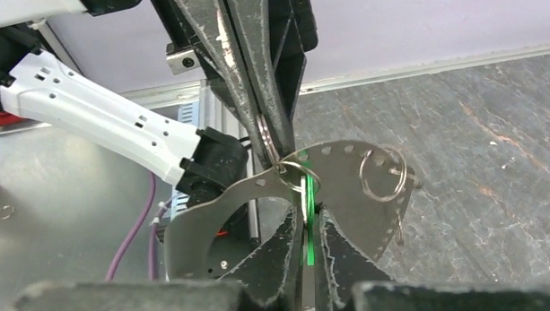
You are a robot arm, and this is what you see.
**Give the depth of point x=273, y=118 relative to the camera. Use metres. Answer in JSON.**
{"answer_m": 0.143}

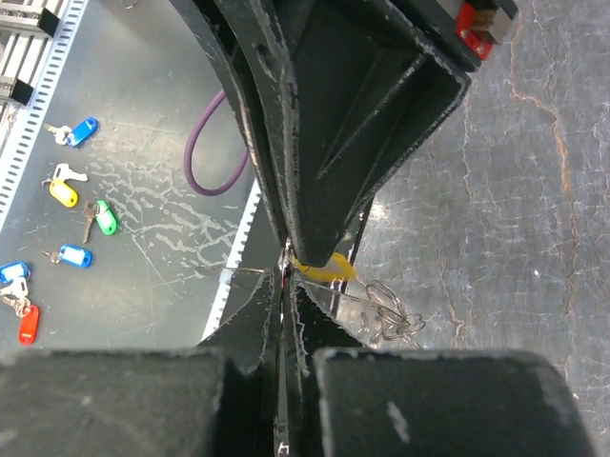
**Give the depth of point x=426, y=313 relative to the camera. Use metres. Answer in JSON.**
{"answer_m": 0.393}

